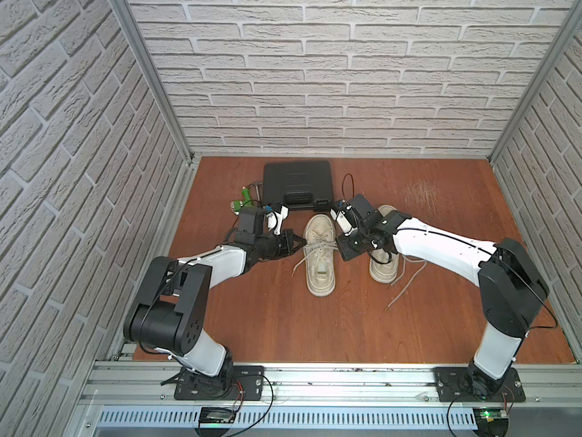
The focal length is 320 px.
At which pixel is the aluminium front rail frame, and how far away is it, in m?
(574, 407), 0.753 m
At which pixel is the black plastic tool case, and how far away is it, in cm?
(304, 183), 110.1 cm
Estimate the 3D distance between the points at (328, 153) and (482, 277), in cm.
86.1
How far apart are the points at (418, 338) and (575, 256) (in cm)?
47.9
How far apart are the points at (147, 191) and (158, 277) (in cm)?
60.9
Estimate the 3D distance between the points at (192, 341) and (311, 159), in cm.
83.1
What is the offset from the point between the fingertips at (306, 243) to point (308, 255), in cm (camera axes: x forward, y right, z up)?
0.3, 0.6, -3.7
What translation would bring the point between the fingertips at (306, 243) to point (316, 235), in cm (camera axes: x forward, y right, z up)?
4.3, 2.7, 1.5
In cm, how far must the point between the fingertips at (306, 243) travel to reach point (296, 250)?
6.4
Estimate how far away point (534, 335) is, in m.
0.838
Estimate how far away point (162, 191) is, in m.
1.099
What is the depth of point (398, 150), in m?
1.260
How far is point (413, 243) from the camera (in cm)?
59.6
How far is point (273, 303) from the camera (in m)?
0.878
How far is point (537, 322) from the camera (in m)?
0.849
